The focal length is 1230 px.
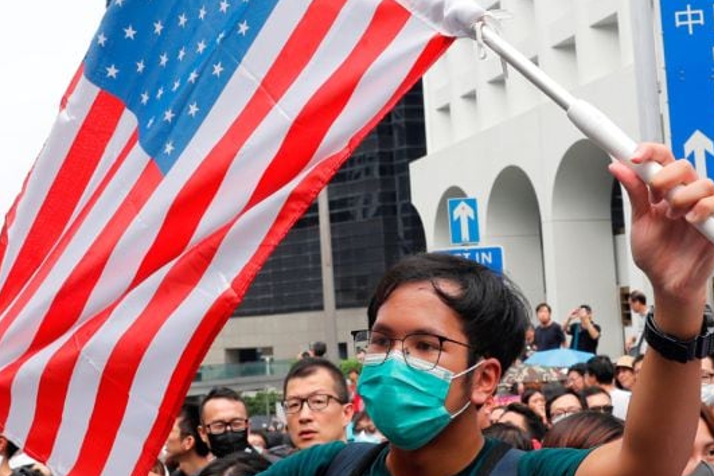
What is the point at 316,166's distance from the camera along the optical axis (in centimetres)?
307

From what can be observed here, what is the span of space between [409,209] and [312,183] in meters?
54.7

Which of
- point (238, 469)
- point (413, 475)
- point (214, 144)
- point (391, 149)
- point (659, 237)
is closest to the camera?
point (659, 237)

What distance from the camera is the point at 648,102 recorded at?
8.05m

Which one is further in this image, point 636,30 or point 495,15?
point 636,30

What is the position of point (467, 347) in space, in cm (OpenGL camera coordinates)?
(24, -24, -267)

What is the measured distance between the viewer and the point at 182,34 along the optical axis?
136 inches

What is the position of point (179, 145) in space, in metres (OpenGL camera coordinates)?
(-0.48, 0.25, -3.34)

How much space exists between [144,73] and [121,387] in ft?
2.94

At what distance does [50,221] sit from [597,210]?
2542 cm

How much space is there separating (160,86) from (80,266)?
21.4 inches

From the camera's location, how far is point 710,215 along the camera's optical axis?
1.99m

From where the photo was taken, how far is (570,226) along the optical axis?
91.2 feet

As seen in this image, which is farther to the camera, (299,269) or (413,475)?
(299,269)

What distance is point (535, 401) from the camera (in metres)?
9.41

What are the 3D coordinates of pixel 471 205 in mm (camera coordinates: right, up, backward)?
(1440, 413, -15425)

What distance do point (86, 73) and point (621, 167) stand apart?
1.96m

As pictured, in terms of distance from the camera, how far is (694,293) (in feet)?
6.78

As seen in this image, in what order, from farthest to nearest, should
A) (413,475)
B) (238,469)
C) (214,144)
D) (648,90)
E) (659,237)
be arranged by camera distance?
1. (648,90)
2. (238,469)
3. (214,144)
4. (413,475)
5. (659,237)

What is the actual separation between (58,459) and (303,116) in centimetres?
109

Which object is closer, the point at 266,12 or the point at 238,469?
the point at 266,12

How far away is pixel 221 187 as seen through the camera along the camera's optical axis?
321 cm

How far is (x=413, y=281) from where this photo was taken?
274 cm
